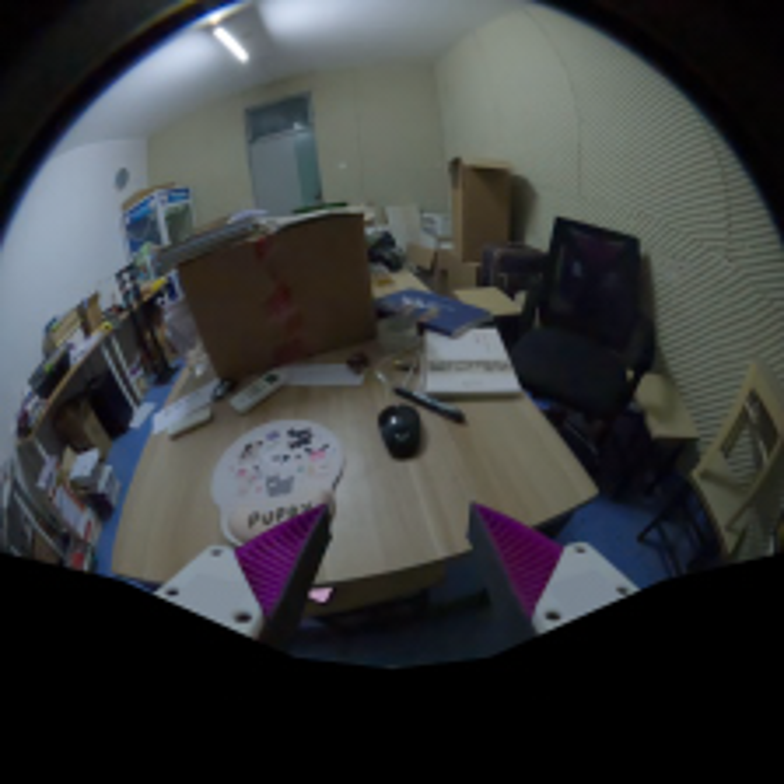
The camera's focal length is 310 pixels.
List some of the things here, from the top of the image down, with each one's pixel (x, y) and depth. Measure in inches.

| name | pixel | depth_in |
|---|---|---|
| brown cardboard box | [481, 187] | 69.1 |
| brown cardboard box | [421, 257] | 115.9 |
| brown cardboard box | [453, 274] | 96.9 |
| brown cardboard box | [260, 302] | 23.6 |
| blue book | [435, 313] | 30.7 |
| black office chair | [586, 344] | 45.7 |
| white book | [477, 362] | 23.7 |
| black computer mouse | [225, 386] | 25.1 |
| white remote control | [250, 397] | 23.1 |
| black pen | [449, 411] | 19.8 |
| white remote control | [197, 418] | 22.0 |
| black computer mouse | [400, 425] | 17.9 |
| white puppy mouse pad | [278, 470] | 17.5 |

